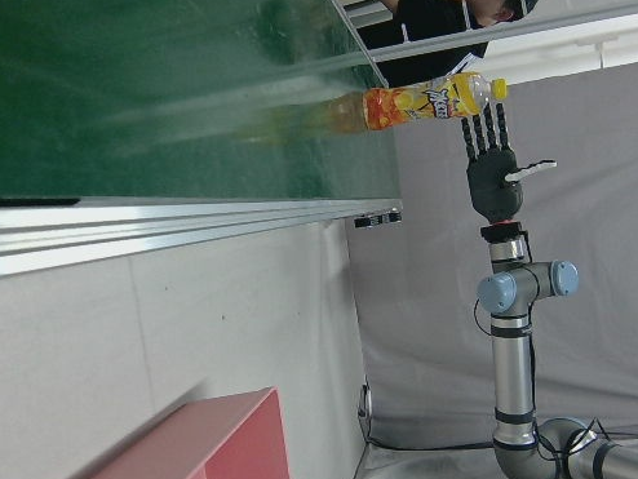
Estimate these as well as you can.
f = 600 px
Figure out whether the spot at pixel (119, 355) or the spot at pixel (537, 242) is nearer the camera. the spot at pixel (119, 355)
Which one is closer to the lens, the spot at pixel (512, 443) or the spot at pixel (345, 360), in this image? the spot at pixel (512, 443)
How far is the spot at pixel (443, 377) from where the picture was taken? 5.6 ft
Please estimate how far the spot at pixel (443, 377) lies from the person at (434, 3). 3.7 ft
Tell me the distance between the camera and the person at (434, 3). 6.0 ft
